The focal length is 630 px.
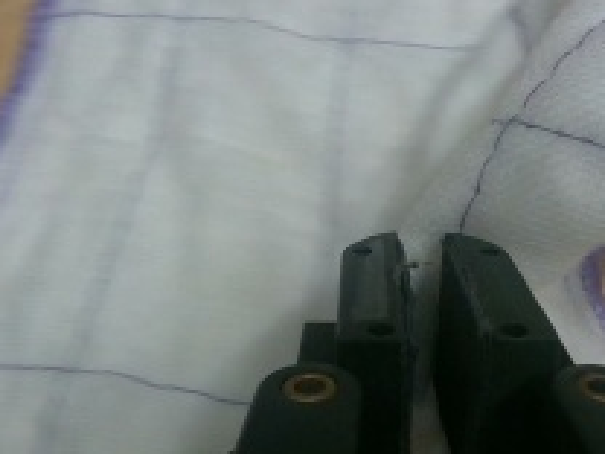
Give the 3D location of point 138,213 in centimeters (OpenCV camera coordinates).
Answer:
(-3.8, -0.3, 15.0)

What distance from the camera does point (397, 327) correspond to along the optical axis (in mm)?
77

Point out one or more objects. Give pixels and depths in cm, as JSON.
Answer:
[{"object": "cloth", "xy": [225, 164], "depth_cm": 15.5}]

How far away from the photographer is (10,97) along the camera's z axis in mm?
173

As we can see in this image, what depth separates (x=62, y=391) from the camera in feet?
0.429

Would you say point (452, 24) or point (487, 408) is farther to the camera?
point (452, 24)

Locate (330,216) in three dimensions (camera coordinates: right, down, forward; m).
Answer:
(0.007, -0.002, 0.144)

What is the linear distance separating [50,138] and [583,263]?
13.0 cm

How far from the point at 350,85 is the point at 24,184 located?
0.083m

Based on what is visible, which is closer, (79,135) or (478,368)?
(478,368)

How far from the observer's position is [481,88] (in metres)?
0.156

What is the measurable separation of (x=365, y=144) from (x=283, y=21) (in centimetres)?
4.7

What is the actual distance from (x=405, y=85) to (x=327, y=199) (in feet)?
0.127

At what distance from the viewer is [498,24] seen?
6.59 inches

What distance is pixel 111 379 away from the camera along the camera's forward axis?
131 mm

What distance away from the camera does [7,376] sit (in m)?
0.134

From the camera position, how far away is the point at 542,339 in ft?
0.234
